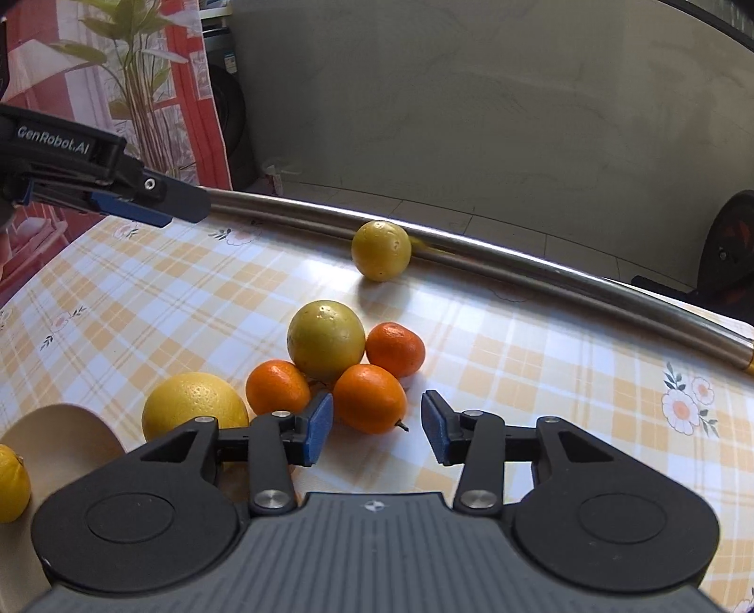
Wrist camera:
Query: If a robot cleared objects in order of distance from the camera, farthest first, would the large lemon near (194, 407) be cleared before the lone yellow fruit near (382, 250)?
Result: no
Query: Reading the objects left to right like words in a sentence, does the large lemon near (194, 407) come before or after the yellow-green fruit near (326, 341)?
Result: before
Query: If a detector's box for the lone yellow fruit near (382, 250) landed squarely on the large lemon near (194, 407), is the box displaced to the left or right of where it belongs?
Result: left
Query: Discarding the one that sits lower in the picture, which of the lone yellow fruit near (382, 250) or the large lemon near (194, 407) is kept?
Result: the lone yellow fruit
Query: If a depth cutoff kept only the closer of the lone yellow fruit near (382, 250) and the large lemon near (194, 407), would the lone yellow fruit near (382, 250) be cut out?
Result: yes
